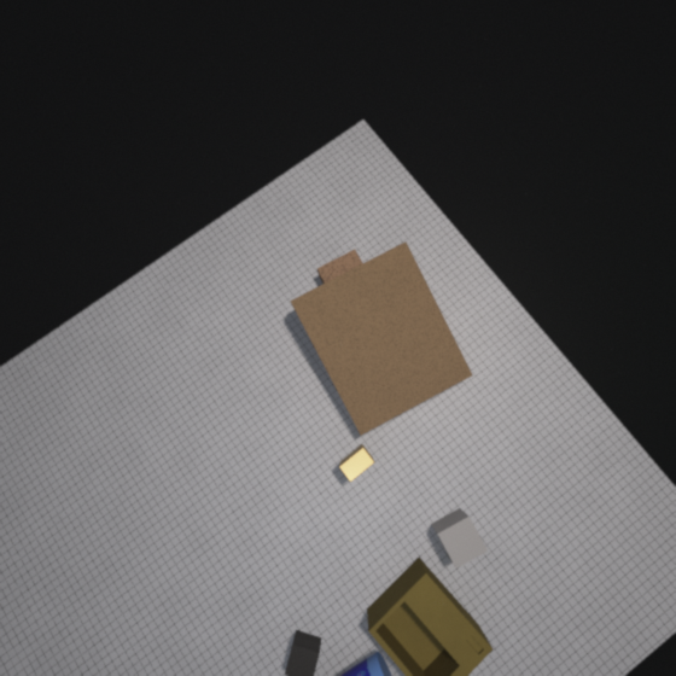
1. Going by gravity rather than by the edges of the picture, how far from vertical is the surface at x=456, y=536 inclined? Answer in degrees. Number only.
90
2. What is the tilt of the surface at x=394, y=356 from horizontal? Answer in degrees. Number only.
14
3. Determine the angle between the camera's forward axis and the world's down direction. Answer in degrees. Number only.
10
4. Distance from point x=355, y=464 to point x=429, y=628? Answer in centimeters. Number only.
21.4
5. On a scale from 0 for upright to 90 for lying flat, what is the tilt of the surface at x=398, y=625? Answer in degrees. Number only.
90
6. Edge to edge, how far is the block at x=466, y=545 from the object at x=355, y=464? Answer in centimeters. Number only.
12.1
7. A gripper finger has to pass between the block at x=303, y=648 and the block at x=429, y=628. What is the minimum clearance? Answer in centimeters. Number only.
7.2
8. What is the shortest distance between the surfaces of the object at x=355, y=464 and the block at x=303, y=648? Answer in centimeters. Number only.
21.6
